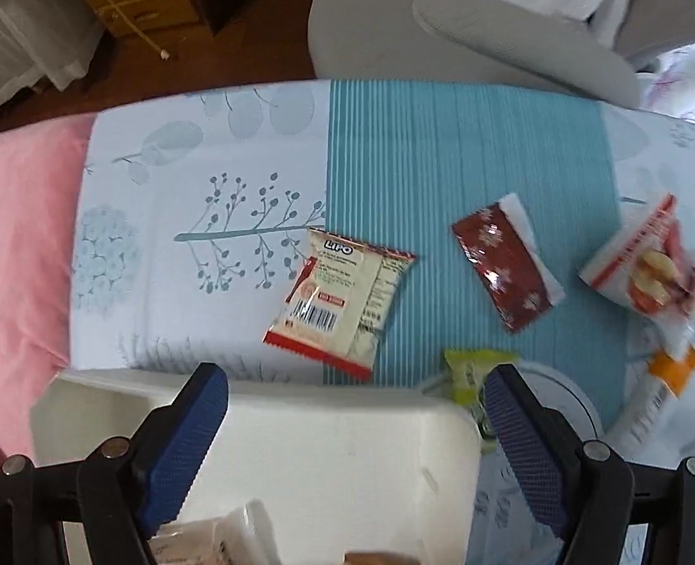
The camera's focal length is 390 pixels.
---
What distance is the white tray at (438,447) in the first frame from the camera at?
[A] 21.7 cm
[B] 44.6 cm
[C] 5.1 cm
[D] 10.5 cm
[A]
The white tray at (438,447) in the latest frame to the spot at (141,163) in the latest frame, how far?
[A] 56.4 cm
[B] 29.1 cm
[B]
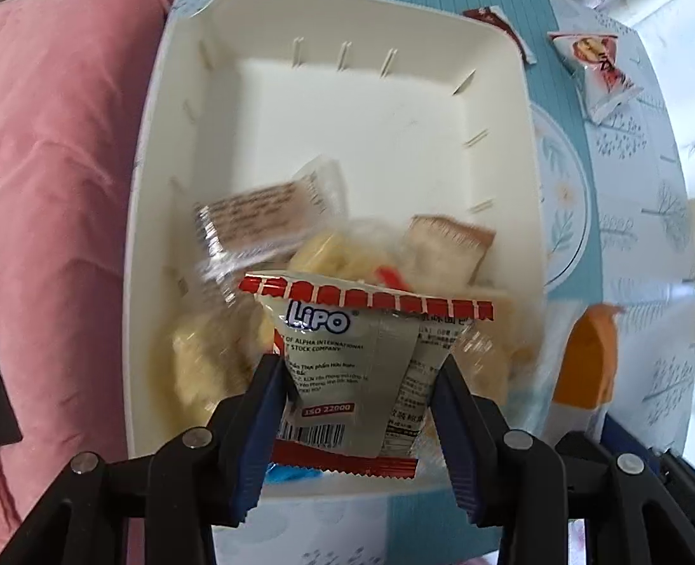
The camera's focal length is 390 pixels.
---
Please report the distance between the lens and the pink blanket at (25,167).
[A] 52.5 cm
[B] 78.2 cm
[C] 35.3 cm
[C]
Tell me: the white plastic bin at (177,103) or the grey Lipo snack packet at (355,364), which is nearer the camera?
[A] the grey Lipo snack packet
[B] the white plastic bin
[A]
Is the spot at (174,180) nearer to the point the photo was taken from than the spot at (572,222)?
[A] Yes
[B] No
[A]
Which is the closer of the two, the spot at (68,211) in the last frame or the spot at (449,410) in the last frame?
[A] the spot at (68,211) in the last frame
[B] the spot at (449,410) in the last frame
[B]
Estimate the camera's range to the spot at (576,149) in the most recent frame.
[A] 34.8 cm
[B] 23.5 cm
[A]
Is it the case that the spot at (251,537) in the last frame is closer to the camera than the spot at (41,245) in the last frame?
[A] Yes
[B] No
[A]
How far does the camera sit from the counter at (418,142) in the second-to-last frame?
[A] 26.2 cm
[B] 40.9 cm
[A]
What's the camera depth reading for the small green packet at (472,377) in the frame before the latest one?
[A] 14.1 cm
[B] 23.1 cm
[B]
